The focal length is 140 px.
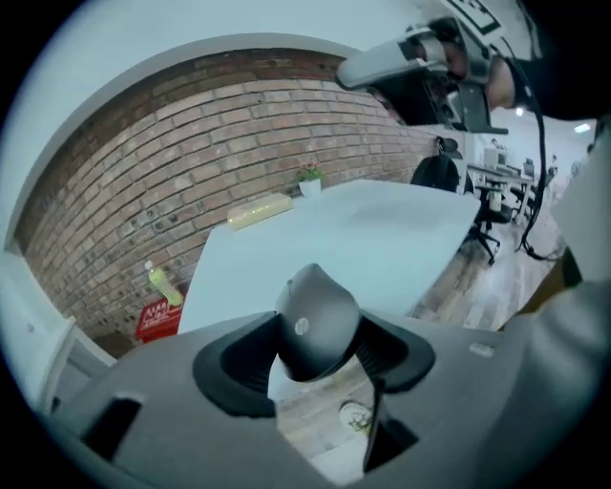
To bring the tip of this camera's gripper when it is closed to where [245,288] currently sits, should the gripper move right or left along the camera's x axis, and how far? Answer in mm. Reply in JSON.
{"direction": "left", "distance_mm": 109}

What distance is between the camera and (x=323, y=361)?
0.08m

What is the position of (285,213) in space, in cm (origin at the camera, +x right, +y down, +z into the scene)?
(-7.7, -9.9, 47.9)

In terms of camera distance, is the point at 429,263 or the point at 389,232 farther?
the point at 389,232

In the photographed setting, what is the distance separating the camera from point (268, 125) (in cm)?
48.0

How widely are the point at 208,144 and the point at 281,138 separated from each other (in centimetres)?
28.9

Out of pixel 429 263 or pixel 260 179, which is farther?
pixel 260 179

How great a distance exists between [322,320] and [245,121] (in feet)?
2.22

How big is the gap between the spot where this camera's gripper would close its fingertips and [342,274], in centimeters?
10.4

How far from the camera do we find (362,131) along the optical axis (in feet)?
2.18

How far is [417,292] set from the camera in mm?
150

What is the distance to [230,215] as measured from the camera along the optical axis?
46.1cm

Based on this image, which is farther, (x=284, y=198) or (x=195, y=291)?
(x=284, y=198)

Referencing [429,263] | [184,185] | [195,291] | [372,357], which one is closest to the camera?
[372,357]

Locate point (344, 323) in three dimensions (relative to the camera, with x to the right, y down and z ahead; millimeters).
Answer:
(22, 51, 83)

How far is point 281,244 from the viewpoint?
314 mm

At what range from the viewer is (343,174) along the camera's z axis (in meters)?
0.72

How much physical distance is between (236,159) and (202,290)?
496 mm

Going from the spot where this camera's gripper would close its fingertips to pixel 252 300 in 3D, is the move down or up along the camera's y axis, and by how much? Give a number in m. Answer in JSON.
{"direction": "down", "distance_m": 0.031}

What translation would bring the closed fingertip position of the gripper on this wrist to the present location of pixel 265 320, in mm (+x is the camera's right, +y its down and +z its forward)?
(-39, 3, -15)

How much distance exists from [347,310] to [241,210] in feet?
1.65

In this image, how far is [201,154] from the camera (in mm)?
416

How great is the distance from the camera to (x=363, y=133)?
2.200 ft

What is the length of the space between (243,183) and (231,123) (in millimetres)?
245

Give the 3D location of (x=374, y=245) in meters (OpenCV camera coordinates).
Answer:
(0.118, 0.006, 0.244)

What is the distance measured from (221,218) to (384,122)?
42.72 inches

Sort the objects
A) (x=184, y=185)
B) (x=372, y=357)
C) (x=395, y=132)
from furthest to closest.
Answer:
(x=395, y=132) → (x=184, y=185) → (x=372, y=357)
